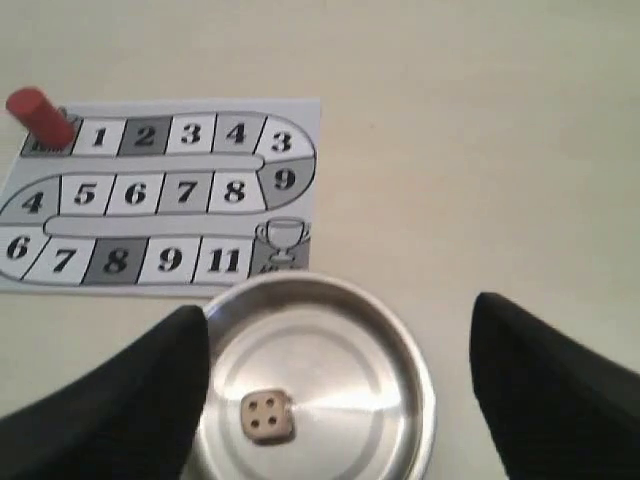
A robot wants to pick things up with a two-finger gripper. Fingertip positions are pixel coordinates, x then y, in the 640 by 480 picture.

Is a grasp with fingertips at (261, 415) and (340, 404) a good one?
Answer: No

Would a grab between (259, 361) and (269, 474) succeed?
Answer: Yes

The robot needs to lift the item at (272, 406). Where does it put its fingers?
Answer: [[227, 419], [306, 409]]

